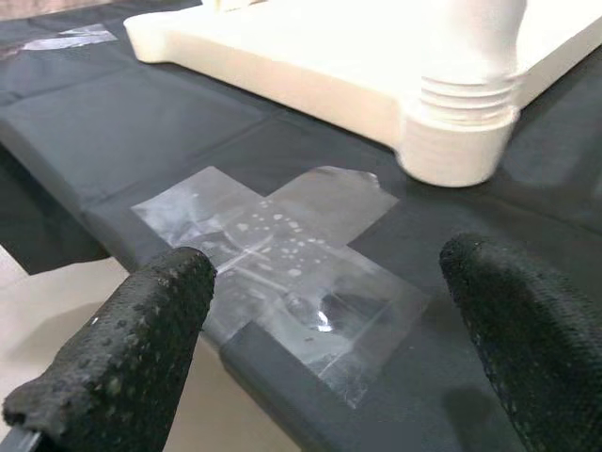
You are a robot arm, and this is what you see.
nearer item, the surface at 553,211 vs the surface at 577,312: The surface at 577,312
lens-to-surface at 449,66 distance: 17.3 cm
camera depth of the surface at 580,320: 6.1 cm
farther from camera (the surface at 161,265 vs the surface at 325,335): The surface at 325,335
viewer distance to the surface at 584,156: 22.2 cm
